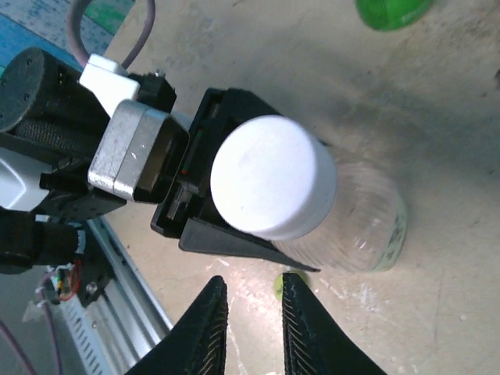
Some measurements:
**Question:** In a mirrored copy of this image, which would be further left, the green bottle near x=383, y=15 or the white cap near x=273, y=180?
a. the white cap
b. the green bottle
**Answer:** b. the green bottle

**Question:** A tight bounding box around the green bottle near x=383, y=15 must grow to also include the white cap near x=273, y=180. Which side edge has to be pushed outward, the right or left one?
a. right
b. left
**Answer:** b. left

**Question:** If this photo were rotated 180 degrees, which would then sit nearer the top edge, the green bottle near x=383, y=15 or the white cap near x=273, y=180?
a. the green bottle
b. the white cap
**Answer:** b. the white cap

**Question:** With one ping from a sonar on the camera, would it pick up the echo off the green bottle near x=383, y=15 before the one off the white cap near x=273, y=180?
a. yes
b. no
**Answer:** b. no

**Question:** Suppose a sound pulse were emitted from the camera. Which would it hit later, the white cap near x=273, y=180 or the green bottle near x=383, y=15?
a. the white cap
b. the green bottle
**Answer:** b. the green bottle

